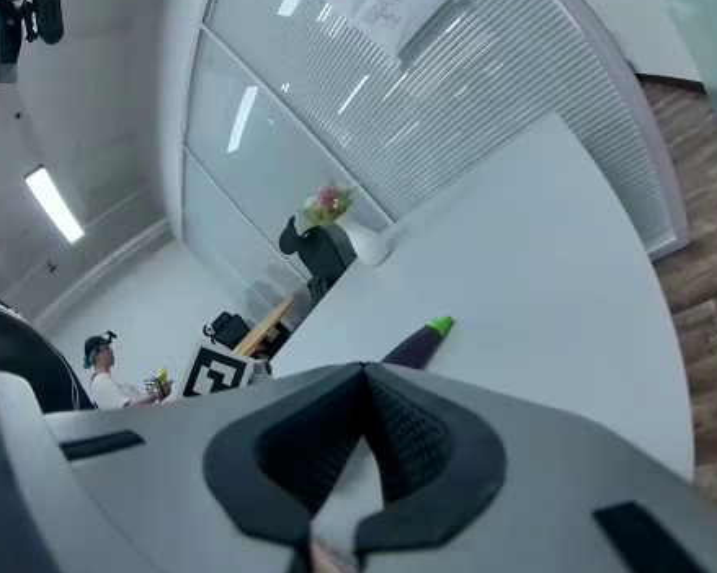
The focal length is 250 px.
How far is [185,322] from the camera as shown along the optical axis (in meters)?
3.284

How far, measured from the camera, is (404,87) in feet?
2.395

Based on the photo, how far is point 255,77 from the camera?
963 millimetres

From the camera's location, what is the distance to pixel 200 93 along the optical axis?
123.2 cm

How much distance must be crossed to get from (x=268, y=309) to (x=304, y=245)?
5.958ft

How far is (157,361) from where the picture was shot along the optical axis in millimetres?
2954

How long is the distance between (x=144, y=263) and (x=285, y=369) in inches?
152.76

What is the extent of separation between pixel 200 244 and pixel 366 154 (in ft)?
9.627

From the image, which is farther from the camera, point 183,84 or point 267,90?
point 183,84

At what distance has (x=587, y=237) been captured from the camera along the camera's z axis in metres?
0.211

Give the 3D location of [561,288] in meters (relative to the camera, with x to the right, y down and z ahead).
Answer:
(0.206, 0.009, 0.210)

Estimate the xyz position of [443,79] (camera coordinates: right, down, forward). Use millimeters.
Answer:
(295, -714, 647)

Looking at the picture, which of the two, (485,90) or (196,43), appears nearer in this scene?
(485,90)

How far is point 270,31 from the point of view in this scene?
758 mm

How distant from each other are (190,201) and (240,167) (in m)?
1.332

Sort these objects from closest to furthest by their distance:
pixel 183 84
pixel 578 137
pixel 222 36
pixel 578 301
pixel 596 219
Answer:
1. pixel 578 301
2. pixel 596 219
3. pixel 578 137
4. pixel 222 36
5. pixel 183 84

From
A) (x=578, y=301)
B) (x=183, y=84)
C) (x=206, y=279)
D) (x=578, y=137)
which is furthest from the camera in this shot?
(x=206, y=279)

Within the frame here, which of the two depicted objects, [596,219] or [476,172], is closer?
[596,219]

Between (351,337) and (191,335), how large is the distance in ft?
12.120

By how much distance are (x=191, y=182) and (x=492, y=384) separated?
9.119ft

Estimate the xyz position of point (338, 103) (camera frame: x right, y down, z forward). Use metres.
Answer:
(-0.095, -0.792, 0.898)

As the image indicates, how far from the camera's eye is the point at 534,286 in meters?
0.244

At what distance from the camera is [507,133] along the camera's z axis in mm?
671
